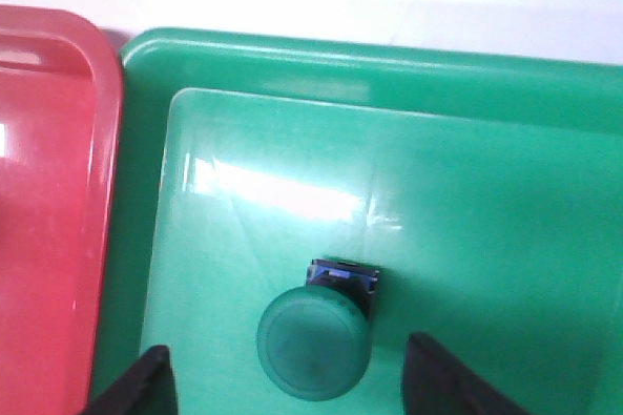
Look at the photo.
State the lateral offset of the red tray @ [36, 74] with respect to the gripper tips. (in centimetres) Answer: Left 13.3 centimetres.
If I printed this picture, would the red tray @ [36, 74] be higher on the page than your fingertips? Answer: Yes.
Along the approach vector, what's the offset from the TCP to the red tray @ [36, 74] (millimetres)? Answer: 186 millimetres.
